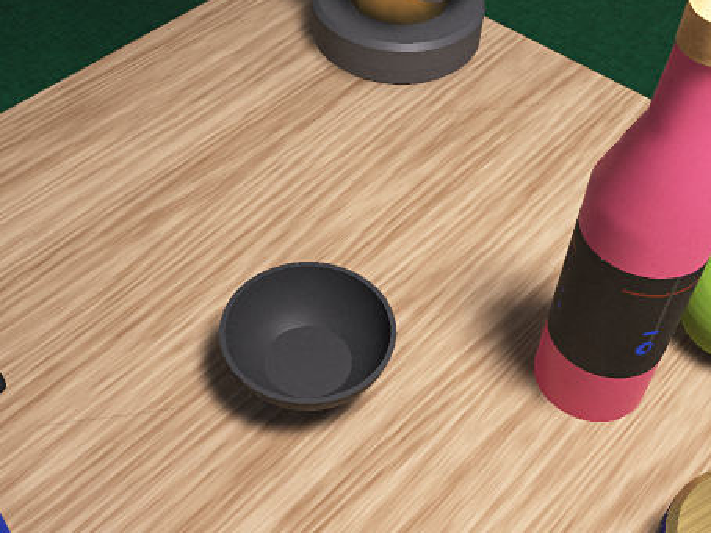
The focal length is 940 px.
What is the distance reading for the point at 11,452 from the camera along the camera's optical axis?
466 millimetres

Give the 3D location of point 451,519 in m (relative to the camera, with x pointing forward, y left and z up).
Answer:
(0.451, -0.046, -0.121)

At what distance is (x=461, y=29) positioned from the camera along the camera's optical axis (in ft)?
2.16

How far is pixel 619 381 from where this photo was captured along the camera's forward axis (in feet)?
1.52

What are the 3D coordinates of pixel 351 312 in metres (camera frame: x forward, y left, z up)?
(0.514, 0.002, -0.025)

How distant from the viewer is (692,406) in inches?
19.64

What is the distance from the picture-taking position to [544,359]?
1.605 feet

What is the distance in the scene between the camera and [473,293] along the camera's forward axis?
0.54 meters

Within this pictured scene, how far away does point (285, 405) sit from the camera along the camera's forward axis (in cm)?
45.8

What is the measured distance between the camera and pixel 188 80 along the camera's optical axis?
2.180 ft

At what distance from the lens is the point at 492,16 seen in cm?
188.3
